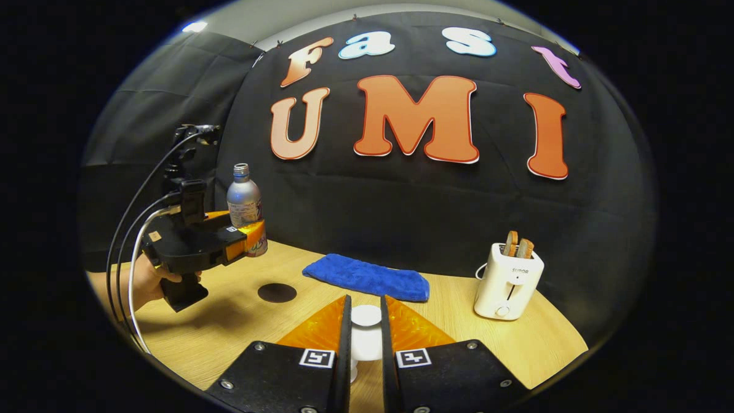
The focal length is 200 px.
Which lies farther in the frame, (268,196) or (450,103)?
(268,196)

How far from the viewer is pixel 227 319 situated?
247mm

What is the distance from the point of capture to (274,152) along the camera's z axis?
74.0cm

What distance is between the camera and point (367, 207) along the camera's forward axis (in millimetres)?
609

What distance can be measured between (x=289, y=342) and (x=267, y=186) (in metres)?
0.811

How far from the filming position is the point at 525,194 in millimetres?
402

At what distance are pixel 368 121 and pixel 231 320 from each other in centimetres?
69.6

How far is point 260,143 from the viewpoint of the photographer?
77.5 cm

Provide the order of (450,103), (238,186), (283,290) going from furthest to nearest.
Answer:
(450,103) → (283,290) → (238,186)

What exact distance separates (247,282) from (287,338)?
17.97 inches

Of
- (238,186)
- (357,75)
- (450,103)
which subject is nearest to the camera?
(238,186)

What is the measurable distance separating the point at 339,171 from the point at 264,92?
745 millimetres

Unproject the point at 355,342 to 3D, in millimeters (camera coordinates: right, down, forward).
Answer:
(-6, 94, 93)

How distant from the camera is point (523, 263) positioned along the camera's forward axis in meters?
0.269

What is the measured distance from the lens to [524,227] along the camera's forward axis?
1.371 ft

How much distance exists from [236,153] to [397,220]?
0.900 metres

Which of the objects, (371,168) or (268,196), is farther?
(268,196)

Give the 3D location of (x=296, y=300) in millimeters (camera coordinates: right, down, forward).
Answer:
(-162, 243, 383)

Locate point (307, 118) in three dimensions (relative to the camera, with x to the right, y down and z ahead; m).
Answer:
(-0.229, -0.388, 0.669)

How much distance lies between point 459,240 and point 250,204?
52.7 cm

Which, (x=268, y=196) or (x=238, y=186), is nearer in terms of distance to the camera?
(x=238, y=186)

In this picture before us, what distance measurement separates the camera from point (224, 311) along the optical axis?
0.270 meters

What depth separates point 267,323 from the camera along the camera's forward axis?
10.85 inches
